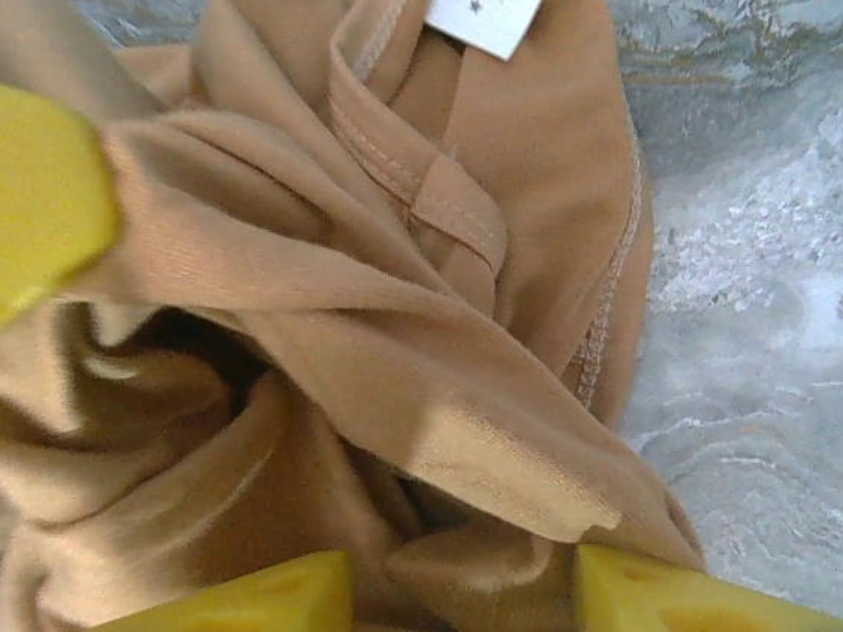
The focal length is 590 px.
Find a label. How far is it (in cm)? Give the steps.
Location: (484, 18)
Opposite edges: (431, 27), (527, 27)
Apparent size = 527 - 431 = 96 px
Physical size ~ 2.3 cm
Distance from the camera = focal length * physical size / apparent size = 590 * 2.3 / 96 = 14.1 cm
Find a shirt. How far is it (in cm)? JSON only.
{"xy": [351, 357], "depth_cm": 7.5}
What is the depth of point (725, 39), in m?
0.136
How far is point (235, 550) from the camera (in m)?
0.089
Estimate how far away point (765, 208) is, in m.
0.133
